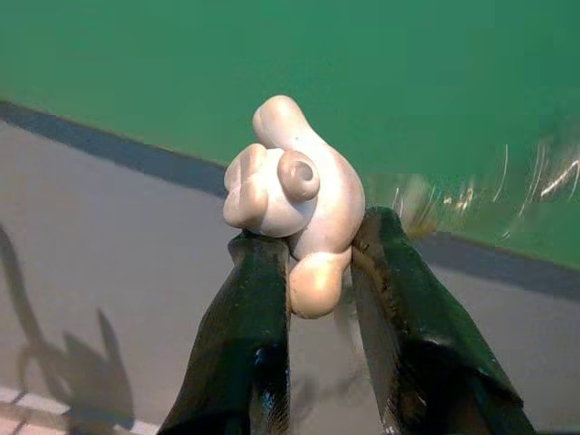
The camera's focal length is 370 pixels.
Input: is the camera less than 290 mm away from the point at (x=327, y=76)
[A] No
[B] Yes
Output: B
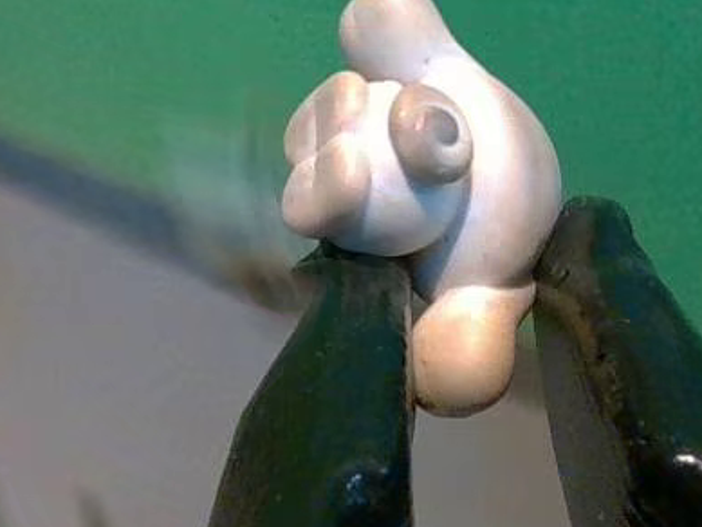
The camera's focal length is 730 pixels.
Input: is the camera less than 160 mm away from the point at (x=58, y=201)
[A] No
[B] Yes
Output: A
